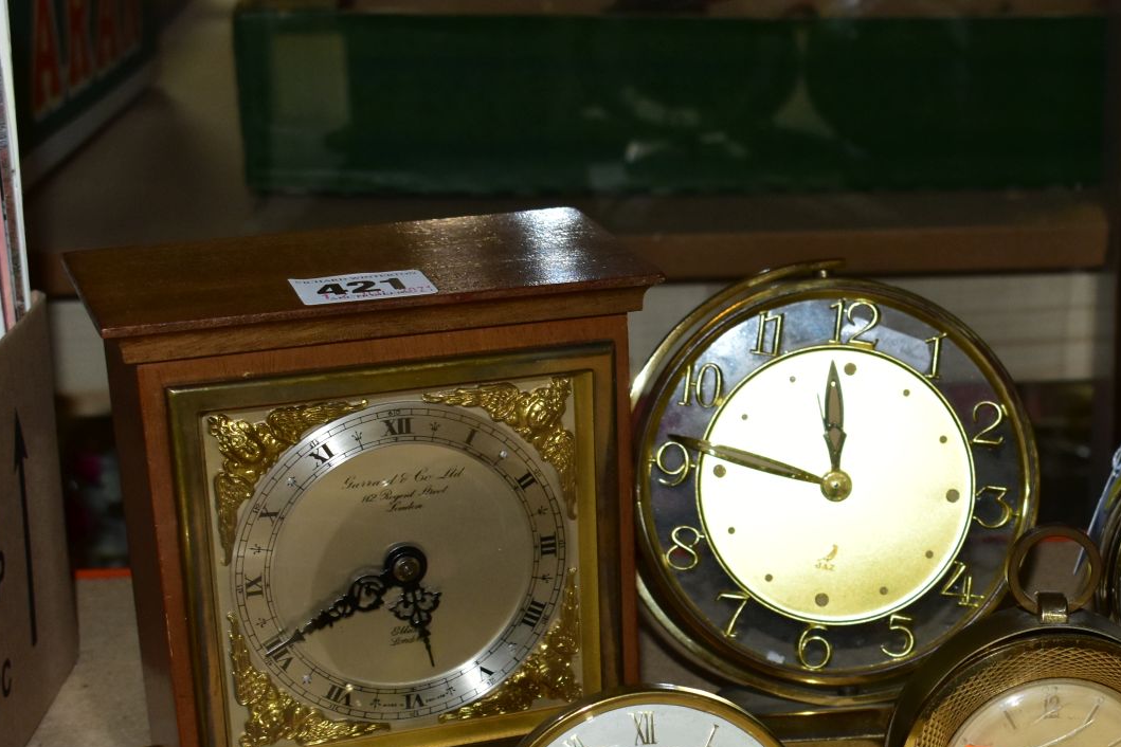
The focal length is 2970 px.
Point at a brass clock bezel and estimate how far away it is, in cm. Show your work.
Location: (429, 729)
Edge pixels: (200, 729), (612, 383)
Size in pixels = √((612 - 200)² + (729 - 383)²) = 538 px
True size ≈ 13.6 cm
Depth = focal length × true size / size in pixels = 2970 × 13.6 / 538 = 75.1 cm
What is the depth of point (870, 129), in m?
1.005
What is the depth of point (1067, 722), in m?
0.744
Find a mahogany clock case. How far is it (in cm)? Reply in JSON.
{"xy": [328, 362], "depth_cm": 72.1}
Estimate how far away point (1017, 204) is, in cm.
101.5
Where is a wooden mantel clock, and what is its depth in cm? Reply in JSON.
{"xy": [374, 505], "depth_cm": 73.9}
